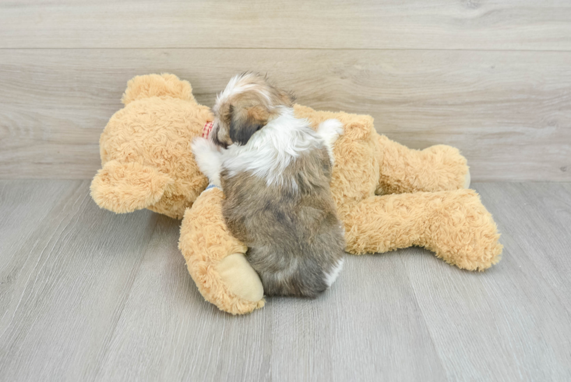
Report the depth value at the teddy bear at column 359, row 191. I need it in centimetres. 66.7 cm
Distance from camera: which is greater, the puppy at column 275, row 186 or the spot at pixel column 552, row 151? The spot at pixel column 552, row 151
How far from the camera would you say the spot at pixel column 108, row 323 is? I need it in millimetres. 584 mm
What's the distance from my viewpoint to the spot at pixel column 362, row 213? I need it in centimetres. 66.7 cm
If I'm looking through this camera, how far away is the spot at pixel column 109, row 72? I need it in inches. 29.0 in
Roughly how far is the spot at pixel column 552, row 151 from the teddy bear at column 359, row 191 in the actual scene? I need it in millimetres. 337 mm
